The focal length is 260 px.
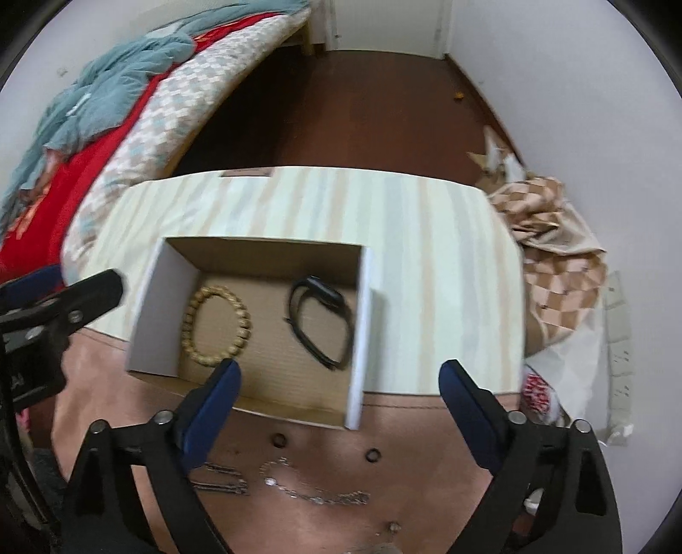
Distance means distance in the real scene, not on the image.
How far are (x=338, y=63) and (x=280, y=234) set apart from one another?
177.6 cm

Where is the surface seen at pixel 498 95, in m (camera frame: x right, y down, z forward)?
(0.777, -0.952, 0.845)

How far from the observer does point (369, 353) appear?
0.215 meters

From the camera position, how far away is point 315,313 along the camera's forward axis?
22.7 cm

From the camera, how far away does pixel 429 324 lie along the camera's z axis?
8.72 inches

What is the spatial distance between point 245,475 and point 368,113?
1.301 meters

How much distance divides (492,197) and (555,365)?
0.435m

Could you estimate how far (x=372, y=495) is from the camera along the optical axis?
17.0 cm

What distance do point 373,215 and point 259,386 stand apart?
198 mm

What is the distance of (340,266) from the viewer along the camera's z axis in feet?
0.663

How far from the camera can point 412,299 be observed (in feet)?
0.757

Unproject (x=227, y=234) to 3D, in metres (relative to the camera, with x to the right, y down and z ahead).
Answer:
(-0.122, -0.060, 0.262)

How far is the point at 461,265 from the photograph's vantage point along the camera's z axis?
0.238m

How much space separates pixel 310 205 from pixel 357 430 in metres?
0.225

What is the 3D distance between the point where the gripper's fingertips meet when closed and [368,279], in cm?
5.7

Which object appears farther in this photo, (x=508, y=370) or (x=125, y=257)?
(x=125, y=257)

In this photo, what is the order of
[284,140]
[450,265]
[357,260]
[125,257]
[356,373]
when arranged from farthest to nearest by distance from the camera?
[284,140] > [125,257] > [450,265] > [357,260] > [356,373]

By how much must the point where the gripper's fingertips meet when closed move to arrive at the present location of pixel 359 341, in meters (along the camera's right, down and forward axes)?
(0.010, -0.006, 0.020)

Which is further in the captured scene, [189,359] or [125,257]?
[125,257]

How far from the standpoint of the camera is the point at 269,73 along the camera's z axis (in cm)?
125.7

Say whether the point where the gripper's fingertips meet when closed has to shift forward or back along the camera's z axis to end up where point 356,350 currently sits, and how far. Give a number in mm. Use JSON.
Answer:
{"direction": "forward", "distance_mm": 19}

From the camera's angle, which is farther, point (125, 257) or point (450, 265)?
point (125, 257)

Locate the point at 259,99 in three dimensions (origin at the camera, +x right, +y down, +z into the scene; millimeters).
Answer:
(-433, -1025, 1105)

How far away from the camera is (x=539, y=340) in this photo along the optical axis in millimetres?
433

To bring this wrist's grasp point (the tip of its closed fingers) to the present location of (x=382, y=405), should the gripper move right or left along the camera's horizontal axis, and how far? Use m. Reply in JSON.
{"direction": "right", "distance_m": 0.034}

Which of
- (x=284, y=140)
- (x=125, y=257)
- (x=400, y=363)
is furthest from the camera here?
(x=284, y=140)

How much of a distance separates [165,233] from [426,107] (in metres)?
1.315
